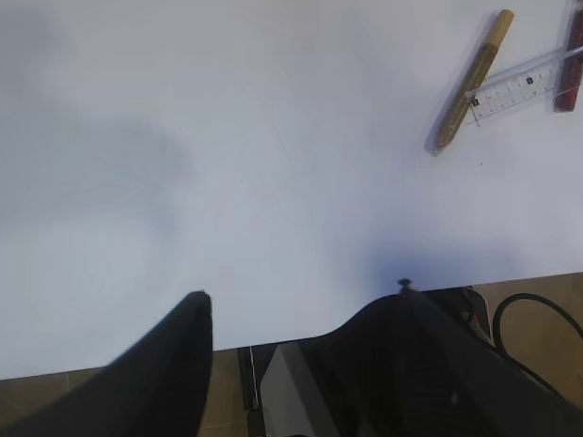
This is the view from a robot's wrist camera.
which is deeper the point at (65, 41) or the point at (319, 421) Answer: the point at (319, 421)
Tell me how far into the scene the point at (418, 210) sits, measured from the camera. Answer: approx. 14.6in
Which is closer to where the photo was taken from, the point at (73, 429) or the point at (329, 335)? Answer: the point at (73, 429)
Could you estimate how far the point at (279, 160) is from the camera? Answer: approx. 14.0in
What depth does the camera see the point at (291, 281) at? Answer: approx. 14.1in
